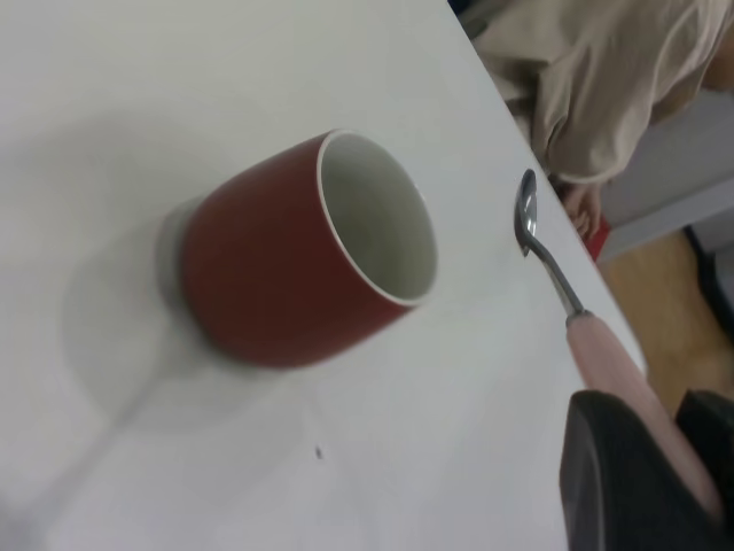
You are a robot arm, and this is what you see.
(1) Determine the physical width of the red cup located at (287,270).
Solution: 114 mm.
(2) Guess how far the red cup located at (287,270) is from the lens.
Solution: 270 mm.
